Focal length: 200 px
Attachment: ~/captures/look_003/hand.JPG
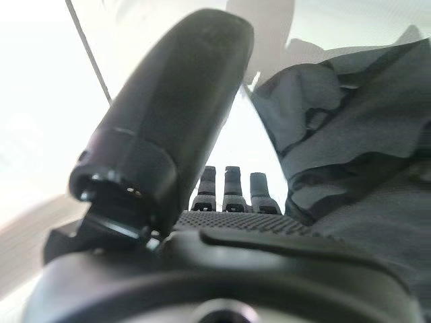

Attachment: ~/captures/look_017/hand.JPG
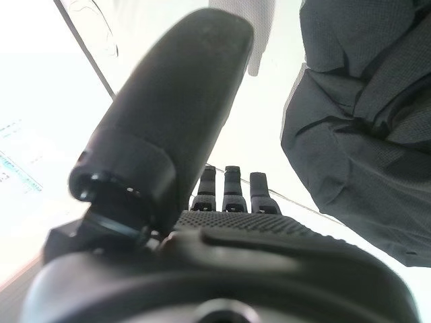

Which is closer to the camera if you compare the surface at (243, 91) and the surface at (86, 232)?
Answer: surface at (86, 232)
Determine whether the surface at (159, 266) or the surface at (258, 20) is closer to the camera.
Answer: surface at (159, 266)
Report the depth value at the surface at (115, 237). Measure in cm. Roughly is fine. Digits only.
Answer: 6
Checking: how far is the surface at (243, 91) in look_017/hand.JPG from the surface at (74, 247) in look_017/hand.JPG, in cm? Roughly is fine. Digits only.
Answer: 40
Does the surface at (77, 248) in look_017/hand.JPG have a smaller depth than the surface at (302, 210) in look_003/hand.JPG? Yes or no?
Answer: Yes.
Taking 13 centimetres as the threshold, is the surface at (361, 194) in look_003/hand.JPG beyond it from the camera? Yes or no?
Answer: Yes.
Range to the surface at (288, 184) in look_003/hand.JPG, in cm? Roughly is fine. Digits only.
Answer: 31
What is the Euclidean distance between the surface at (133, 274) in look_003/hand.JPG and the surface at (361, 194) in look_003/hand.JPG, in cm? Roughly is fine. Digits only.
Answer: 23
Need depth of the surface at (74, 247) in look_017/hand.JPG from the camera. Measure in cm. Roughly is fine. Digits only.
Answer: 6
